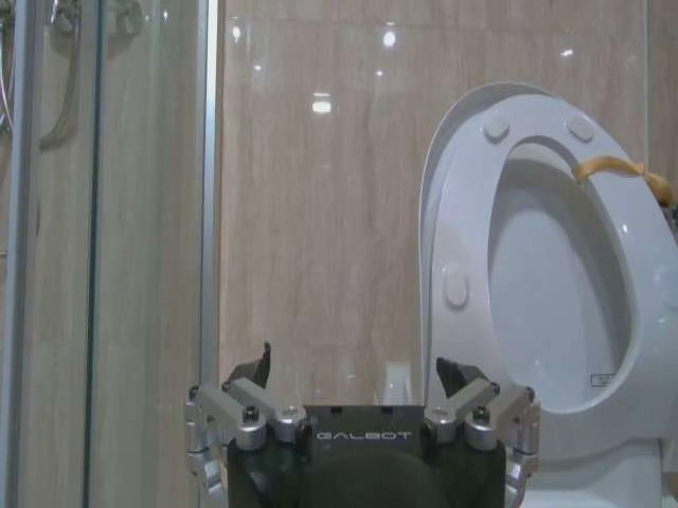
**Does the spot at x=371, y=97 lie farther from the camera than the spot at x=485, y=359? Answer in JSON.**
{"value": true}

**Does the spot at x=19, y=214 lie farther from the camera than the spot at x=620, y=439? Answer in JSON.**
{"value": false}

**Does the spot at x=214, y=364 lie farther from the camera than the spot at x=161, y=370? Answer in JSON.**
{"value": true}

